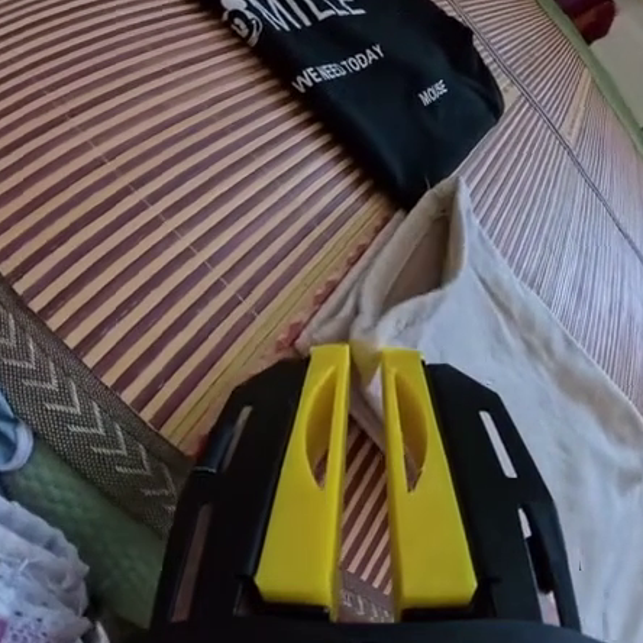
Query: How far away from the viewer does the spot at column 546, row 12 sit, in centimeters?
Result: 107.4 centimeters, roughly.
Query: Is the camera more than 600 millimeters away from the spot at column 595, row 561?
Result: nope
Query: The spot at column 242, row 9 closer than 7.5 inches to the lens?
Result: nope
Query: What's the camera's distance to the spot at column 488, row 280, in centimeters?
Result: About 33.4 centimeters from the camera.
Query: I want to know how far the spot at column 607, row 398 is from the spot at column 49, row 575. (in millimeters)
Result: My estimate is 504 millimeters.
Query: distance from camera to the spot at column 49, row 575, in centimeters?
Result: Roughly 10.7 centimeters.
